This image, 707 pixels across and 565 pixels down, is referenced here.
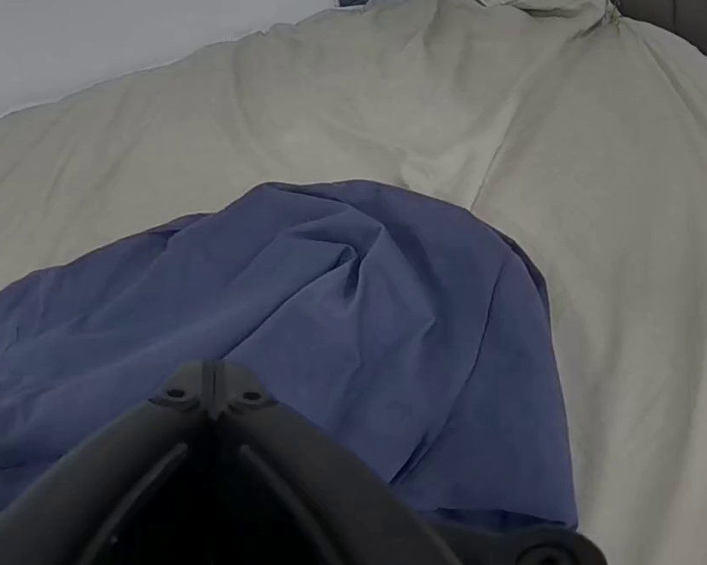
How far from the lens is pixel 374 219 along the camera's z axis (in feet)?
1.19

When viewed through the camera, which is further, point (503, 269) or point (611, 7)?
point (611, 7)

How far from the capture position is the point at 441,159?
0.46m

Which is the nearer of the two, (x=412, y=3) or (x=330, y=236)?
(x=330, y=236)

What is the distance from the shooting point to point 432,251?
33.2 centimetres

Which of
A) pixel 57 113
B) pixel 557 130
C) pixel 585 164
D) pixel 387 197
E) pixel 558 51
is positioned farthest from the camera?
pixel 57 113

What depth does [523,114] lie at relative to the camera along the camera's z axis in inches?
18.97

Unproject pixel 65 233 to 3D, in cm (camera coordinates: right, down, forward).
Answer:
(-31.3, -4.3, 47.0)

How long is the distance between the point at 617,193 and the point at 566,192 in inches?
1.77

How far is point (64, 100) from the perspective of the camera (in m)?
0.88

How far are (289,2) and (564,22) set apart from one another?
68.7 centimetres

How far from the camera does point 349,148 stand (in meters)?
0.51

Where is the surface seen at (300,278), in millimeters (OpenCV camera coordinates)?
(-36, -2, 335)

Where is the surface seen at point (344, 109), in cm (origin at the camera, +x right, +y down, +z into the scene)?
(-0.6, -21.1, 58.0)

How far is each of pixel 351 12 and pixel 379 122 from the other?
0.57 meters

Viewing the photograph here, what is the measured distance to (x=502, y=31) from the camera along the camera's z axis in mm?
649

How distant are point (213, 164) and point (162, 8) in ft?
2.31

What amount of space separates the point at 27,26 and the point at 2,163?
0.51 meters

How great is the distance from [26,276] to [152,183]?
0.20 m

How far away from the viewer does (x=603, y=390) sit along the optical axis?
0.28 meters

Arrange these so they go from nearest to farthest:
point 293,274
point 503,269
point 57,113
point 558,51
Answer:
point 503,269, point 293,274, point 558,51, point 57,113

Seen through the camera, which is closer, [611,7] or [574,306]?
[574,306]

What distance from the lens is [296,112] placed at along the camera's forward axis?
597mm
